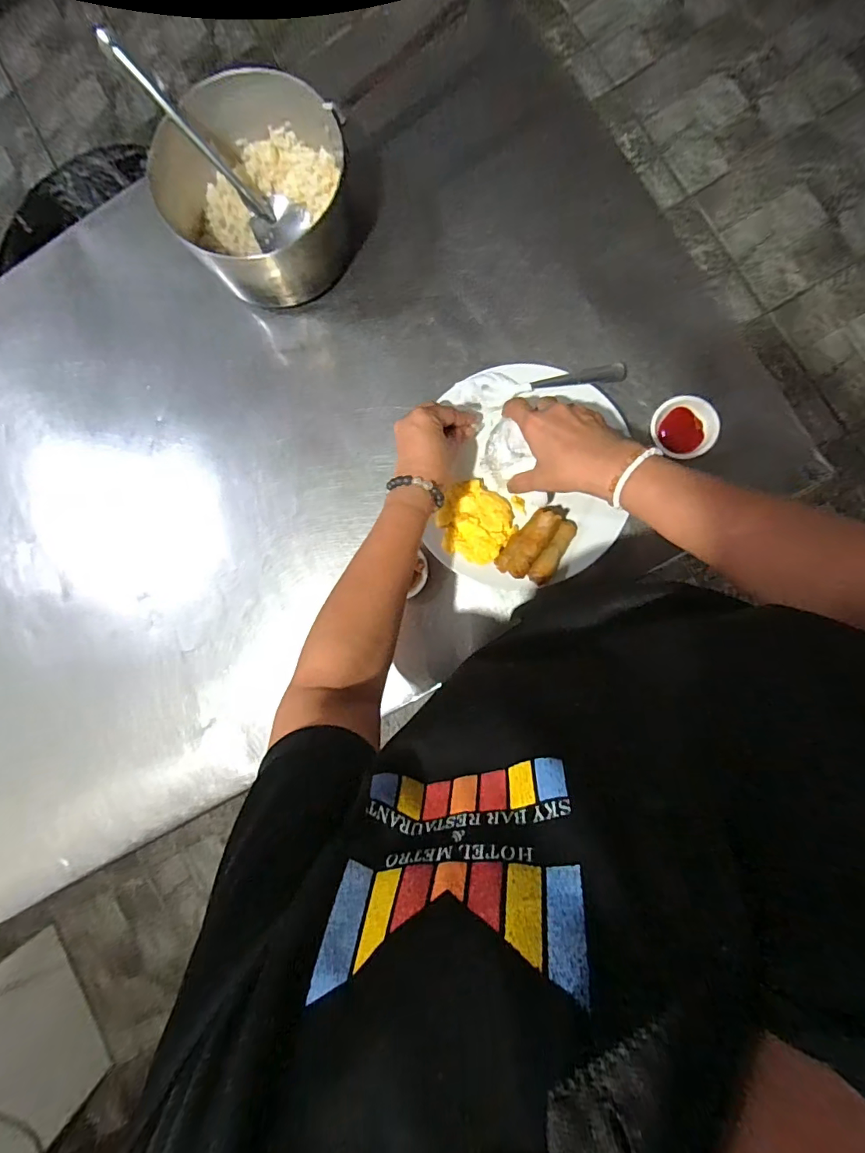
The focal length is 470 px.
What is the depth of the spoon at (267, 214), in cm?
52.8
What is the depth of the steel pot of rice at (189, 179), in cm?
56.5
